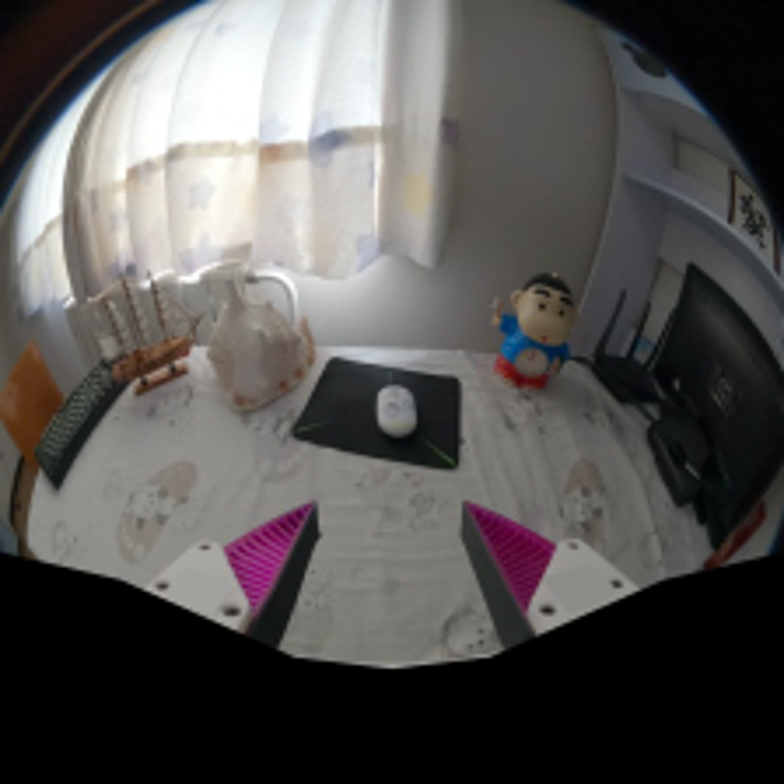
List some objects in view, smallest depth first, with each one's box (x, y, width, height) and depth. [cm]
1. wooden model ship: [98, 276, 105, 120]; 43.1 cm
2. white computer mouse: [378, 385, 38, 53]; 44.6 cm
3. cartoon boy figurine: [494, 273, 84, 115]; 45.1 cm
4. black mouse pad: [294, 357, 168, 112]; 47.6 cm

